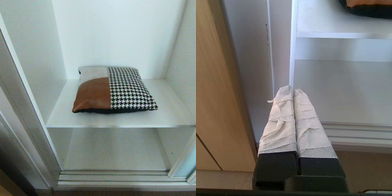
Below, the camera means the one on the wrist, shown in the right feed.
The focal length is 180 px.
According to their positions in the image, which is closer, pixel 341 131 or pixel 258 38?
pixel 258 38

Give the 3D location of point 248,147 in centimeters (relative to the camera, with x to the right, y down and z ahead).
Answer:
(-13.2, 14.4, 49.4)

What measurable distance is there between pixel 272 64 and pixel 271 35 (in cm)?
7.7

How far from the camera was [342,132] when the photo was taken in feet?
2.831

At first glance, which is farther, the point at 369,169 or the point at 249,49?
the point at 369,169

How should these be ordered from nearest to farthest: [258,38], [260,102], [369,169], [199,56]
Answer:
[199,56] → [258,38] → [260,102] → [369,169]

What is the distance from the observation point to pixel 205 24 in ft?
0.737

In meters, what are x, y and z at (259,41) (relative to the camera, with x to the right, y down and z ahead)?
(-0.075, -0.123, 0.376)

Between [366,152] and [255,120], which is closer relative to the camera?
[255,120]

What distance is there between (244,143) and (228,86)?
22.4 centimetres

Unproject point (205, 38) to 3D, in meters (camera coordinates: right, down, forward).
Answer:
(-0.127, -0.085, 0.240)

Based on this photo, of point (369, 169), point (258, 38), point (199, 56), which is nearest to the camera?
point (199, 56)

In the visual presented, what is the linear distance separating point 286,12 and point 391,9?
0.384 m

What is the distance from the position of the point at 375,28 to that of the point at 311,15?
0.647 ft

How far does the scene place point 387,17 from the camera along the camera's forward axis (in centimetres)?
57.8

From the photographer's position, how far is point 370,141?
2.789ft

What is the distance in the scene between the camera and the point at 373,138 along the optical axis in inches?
33.84

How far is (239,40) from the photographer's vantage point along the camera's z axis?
0.366 meters

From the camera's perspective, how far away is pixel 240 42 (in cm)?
37.2

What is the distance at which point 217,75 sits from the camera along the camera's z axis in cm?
28.9

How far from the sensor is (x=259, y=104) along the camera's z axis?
563 millimetres

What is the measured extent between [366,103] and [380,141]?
213mm

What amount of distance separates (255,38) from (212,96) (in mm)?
151
